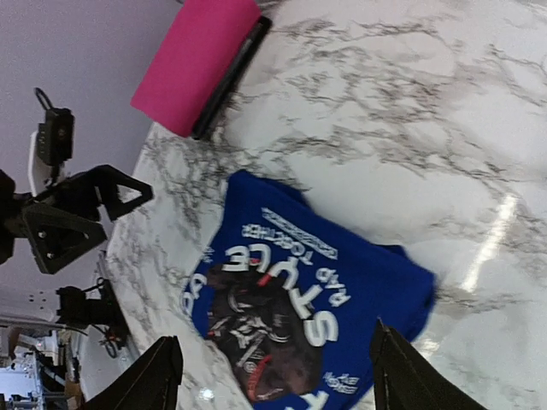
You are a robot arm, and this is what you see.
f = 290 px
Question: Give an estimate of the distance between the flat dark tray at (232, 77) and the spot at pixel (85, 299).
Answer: 56.5 cm

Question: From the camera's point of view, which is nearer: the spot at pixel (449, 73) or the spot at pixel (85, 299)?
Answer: The spot at pixel (449, 73)

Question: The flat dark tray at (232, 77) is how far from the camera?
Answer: 44.0 cm

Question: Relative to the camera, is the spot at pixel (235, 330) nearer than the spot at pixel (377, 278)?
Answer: No

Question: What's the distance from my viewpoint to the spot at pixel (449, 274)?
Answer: 19.4 cm

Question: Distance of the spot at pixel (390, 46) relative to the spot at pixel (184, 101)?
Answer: 29.2 cm

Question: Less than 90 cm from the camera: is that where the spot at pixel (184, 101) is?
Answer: Yes

